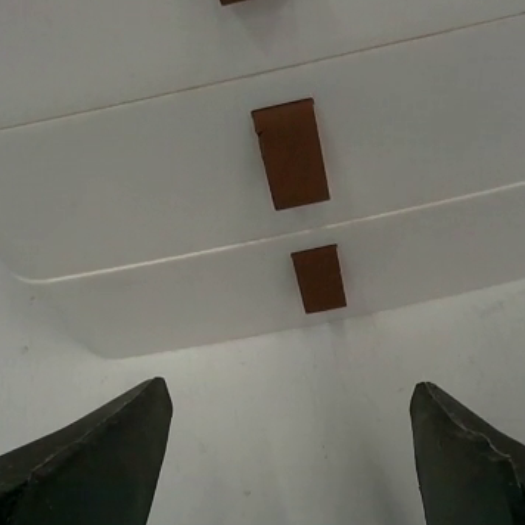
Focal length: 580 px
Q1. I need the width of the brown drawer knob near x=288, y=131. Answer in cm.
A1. 2.0 cm

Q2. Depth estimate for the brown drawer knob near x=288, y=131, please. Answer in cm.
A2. 18.6 cm

